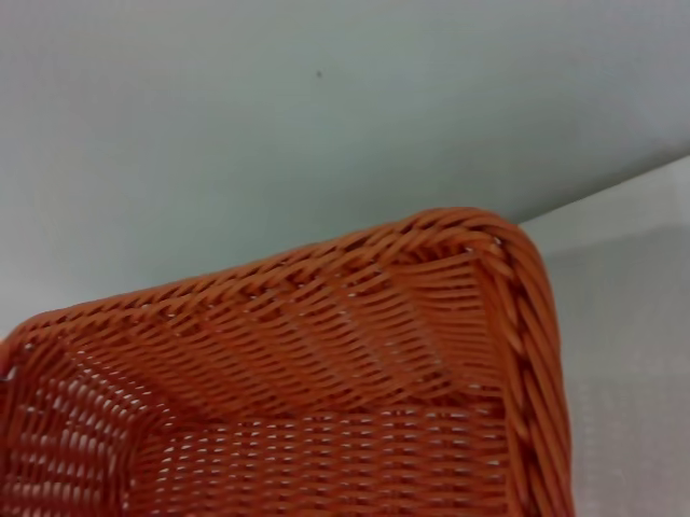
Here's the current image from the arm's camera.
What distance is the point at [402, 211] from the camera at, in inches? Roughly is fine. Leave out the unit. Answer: 16
